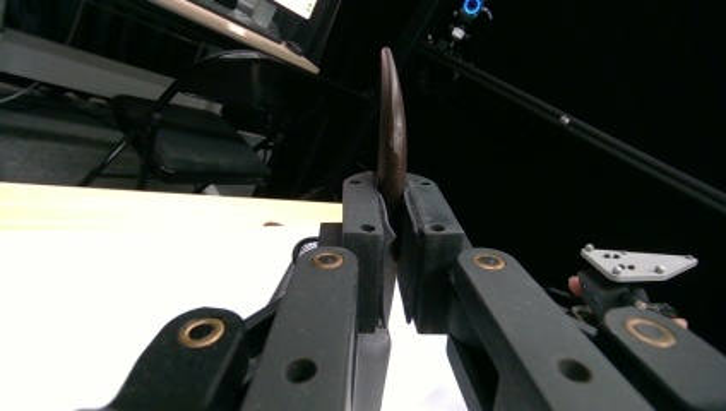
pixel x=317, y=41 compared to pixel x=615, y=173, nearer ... pixel x=615, y=173
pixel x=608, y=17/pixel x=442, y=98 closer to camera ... pixel x=608, y=17
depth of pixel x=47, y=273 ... 0.285 metres
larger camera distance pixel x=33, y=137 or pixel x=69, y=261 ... pixel x=33, y=137
